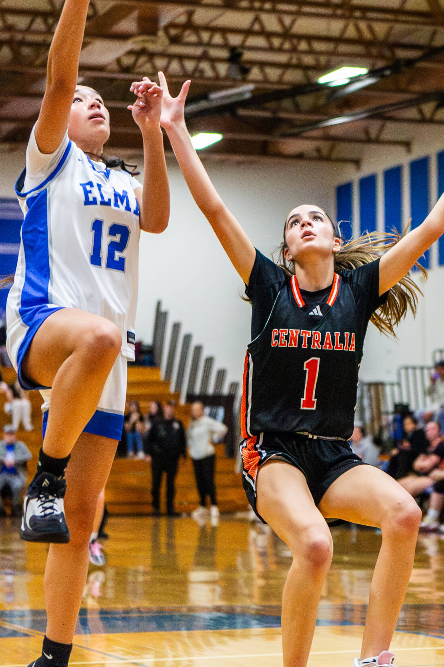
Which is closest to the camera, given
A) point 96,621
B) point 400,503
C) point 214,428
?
point 400,503

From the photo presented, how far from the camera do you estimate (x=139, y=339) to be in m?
24.0

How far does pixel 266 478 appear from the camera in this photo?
371 cm

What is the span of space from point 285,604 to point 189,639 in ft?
6.08

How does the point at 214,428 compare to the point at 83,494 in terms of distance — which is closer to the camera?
the point at 83,494

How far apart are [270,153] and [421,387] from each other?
5921 millimetres

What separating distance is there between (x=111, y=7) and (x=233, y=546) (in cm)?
839

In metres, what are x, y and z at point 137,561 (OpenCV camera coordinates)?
(-0.71, 1.91, 9.66)

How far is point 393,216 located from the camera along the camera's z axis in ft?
75.5

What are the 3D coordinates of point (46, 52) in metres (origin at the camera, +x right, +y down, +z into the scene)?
(-2.96, -4.73, 19.08)

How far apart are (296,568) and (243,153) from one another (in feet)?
66.8

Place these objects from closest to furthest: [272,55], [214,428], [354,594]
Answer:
1. [354,594]
2. [214,428]
3. [272,55]

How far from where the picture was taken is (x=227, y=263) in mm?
24771

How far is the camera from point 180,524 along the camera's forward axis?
1585 cm

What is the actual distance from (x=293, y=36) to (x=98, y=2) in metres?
3.53

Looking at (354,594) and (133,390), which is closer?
(354,594)

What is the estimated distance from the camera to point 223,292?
24439mm

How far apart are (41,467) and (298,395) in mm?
1048

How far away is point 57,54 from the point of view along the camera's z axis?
3.20m

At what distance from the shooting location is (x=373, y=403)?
863 inches

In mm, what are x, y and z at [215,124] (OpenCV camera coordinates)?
(-126, -3983, 21561)

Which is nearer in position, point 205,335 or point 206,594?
point 206,594

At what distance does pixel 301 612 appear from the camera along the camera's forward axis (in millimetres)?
3502
